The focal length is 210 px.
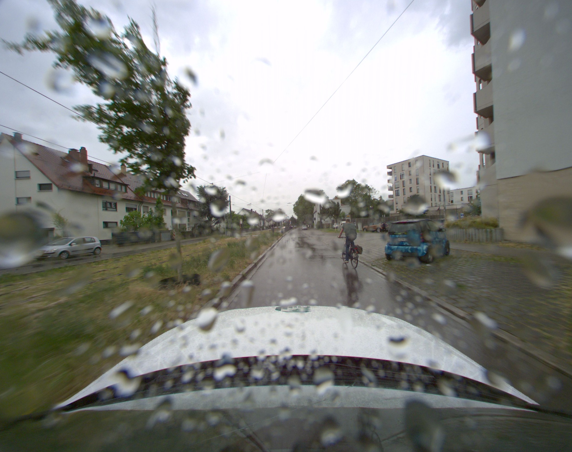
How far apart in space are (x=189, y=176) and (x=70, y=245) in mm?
16201

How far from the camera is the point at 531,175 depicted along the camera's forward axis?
9880mm

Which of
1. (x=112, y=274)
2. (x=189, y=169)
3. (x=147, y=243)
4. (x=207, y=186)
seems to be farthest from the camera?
(x=207, y=186)

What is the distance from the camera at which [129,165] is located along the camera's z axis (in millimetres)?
4676

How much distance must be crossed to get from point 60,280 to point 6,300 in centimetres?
245

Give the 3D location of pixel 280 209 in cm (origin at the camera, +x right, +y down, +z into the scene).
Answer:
(-170, -280, 3897)

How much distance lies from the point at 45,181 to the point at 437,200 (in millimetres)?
90726

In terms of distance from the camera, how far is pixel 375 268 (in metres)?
7.06

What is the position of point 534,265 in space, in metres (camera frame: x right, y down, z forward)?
(6.80, 1.12, 5.95)

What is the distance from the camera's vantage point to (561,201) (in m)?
9.18

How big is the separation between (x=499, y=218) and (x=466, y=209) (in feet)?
161

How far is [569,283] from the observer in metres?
4.38

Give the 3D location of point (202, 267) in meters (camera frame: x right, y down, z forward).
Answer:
(-3.02, 1.46, 7.39)

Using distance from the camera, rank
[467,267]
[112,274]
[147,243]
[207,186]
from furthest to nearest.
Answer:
[207,186]
[147,243]
[112,274]
[467,267]

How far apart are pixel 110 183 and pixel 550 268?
4042 cm

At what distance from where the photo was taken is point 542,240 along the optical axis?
9.67 m

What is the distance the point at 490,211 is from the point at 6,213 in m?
43.9

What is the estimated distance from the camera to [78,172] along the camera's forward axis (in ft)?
89.1

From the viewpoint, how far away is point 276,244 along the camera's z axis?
17971mm

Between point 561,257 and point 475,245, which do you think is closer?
point 561,257

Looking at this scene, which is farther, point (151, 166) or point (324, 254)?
point (324, 254)

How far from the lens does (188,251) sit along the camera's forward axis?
15.7 m

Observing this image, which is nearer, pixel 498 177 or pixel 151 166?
pixel 151 166
